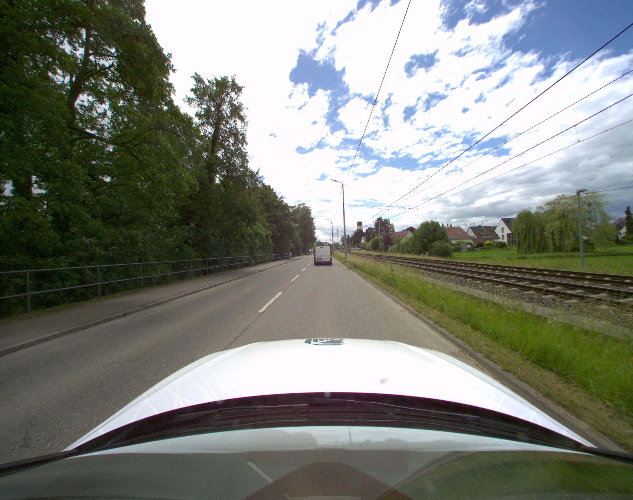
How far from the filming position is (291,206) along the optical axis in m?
48.8

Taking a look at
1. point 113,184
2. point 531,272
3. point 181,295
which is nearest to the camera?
point 113,184

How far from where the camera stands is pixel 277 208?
47651mm

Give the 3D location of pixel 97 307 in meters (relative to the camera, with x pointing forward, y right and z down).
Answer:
(7.18, -6.76, 1.76)

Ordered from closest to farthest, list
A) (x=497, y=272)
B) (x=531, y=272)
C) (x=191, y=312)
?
1. (x=191, y=312)
2. (x=531, y=272)
3. (x=497, y=272)

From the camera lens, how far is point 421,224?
1911 inches

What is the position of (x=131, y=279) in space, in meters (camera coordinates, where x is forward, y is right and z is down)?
(9.61, -7.67, 1.22)

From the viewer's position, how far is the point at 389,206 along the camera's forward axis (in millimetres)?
25775

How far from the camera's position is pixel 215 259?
1800cm

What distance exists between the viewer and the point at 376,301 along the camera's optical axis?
6.88m

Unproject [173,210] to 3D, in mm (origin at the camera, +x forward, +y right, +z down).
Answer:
(13768, -8557, -2167)

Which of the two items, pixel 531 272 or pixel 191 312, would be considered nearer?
pixel 191 312

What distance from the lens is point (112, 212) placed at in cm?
1209

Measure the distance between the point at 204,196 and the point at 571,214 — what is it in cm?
6490

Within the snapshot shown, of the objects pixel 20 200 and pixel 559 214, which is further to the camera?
pixel 559 214

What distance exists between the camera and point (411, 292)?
7.36m

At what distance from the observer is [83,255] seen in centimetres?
829

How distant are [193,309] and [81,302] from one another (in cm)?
457

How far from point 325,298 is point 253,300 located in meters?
2.31

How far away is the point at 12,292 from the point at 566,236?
71.1 meters

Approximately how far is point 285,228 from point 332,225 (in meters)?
15.6

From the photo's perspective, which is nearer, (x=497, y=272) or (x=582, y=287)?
(x=582, y=287)

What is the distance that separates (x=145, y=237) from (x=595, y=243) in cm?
7210
